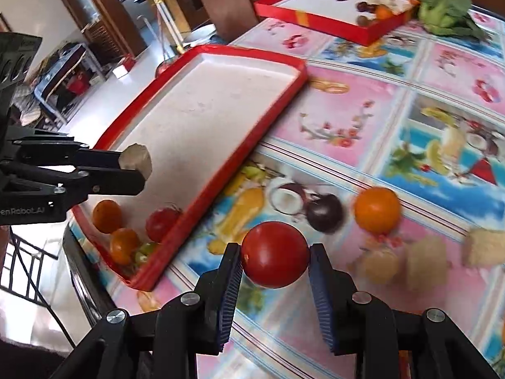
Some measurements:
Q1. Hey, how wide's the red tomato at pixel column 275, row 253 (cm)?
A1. 3

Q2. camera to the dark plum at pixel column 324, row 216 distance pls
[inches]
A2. 7

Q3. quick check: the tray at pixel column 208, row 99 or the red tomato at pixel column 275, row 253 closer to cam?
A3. red tomato

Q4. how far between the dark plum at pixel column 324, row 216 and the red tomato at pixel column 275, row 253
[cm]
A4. 8

